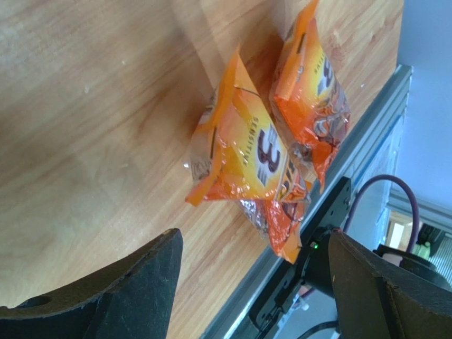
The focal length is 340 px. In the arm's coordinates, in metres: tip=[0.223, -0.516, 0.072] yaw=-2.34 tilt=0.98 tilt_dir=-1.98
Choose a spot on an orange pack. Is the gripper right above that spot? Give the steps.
Orange pack: pixel (243, 169)
Spot straight below the gripper: (162, 192)
Gap right in the image ~ 0.014 m
Gap up in the image ~ 0.022 m
Image right, in the arm's axes = (cos(yaw), sin(yaw)) = (cos(-2.34), sin(-2.34)) = (-0.696, -0.718)
Image up, in the arm's axes = (-sin(yaw), cos(yaw)) = (0.718, -0.696)
Move = gap right * image right + gap up * image up = 0.014 * (-0.696, -0.718) + 0.022 * (0.718, -0.696) = (0.006, -0.025) m
Goal = tip + move = (0.223, -0.516) + (0.006, -0.025) = (0.229, -0.541) m
Length of the move = sqrt(0.006**2 + (-0.025)**2) = 0.026 m
Lined up (within 0.02 m)? 0.026 >= 0.02, so no
